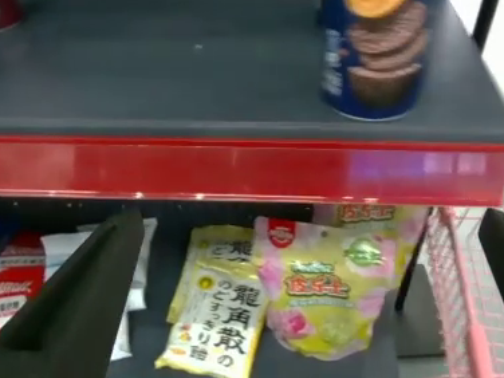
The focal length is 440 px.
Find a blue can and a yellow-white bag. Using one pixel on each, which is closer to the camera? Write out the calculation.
Blue can: pixel (378, 51), depth ≈ 24.2 cm
Yellow-white bag: pixel (217, 325), depth ≈ 62.0 cm
Depths: 24.2 < 62.0
Closer: blue can
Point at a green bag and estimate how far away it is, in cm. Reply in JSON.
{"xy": [338, 292], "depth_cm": 52.8}
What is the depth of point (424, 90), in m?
0.293
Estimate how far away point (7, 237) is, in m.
0.757
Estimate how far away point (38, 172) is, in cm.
28.5
